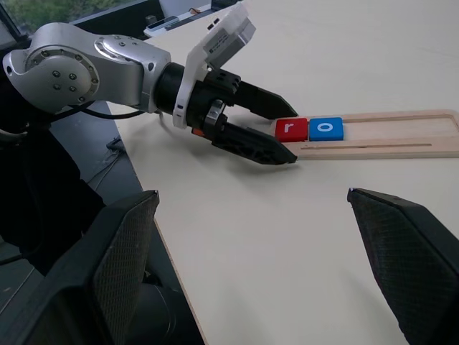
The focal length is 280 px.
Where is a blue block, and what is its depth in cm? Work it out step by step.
Position in the image: (324, 129)
Endpoints: (309, 129), (343, 129)
Span in pixels = 343 - 309 = 34 px
Physical span ≈ 3.3 cm
Depth = focal length * physical span / span in pixels = 280 * 3.3 / 34 = 27.2 cm
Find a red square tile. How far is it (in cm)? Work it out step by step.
Position in the image: (290, 129)
Endpoints: (275, 130), (307, 130)
Span in pixels = 307 - 275 = 32 px
Physical span ≈ 3.3 cm
Depth = focal length * physical span / span in pixels = 280 * 3.3 / 32 = 28.9 cm
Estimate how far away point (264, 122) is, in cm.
33.6
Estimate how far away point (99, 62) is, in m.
0.250
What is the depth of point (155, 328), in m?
0.390
